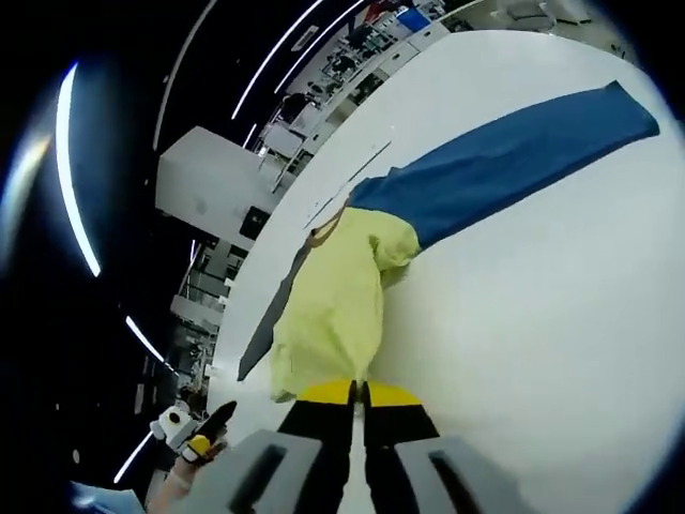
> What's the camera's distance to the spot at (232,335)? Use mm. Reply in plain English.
Close to 890 mm.
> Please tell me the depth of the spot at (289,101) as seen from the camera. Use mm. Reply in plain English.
Its depth is about 3241 mm.
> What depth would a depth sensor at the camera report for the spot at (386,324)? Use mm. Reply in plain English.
It's roughly 200 mm from the lens.
